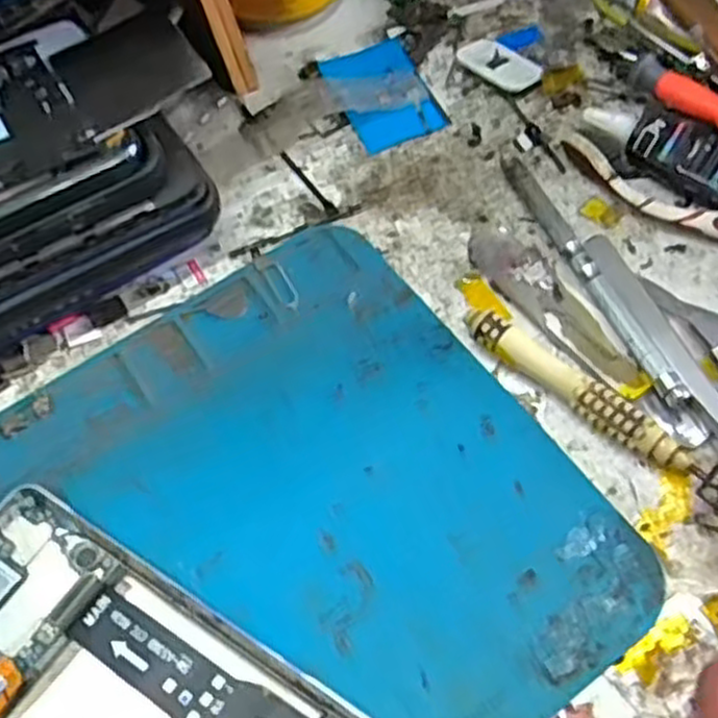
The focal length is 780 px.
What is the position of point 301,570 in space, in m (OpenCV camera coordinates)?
(-0.017, 0.069, 0.256)

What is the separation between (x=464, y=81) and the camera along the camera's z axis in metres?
0.358

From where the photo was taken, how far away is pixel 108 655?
0.243m

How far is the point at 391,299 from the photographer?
30.2 cm

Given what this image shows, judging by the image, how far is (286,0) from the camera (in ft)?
1.214

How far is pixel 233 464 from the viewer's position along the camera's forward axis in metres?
0.281

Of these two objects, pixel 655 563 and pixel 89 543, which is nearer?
pixel 655 563

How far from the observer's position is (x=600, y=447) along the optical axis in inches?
10.15

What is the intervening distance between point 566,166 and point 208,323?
0.522 feet

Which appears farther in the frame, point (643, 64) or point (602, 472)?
point (643, 64)

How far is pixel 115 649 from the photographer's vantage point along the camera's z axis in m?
0.243

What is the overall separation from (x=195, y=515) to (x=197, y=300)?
0.088 m

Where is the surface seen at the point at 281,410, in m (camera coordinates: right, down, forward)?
(-0.026, 0.019, 0.288)

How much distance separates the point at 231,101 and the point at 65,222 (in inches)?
4.90

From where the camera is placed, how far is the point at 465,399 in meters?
0.274

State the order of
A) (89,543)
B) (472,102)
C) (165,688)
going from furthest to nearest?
1. (472,102)
2. (89,543)
3. (165,688)

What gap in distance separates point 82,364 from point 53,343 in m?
0.017

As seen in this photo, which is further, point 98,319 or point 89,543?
point 98,319

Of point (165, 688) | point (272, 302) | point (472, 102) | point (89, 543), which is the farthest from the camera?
point (472, 102)

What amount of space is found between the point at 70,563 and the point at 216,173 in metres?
0.172

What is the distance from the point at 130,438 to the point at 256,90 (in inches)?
6.92

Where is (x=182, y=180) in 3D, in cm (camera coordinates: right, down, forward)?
(-6.1, -6.3, 29.5)

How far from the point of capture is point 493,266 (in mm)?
300
